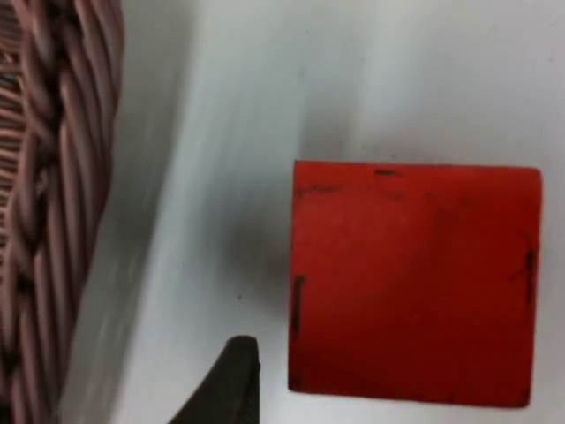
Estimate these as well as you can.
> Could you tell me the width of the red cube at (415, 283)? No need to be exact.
5 centimeters
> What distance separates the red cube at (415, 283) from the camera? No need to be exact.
11 centimeters
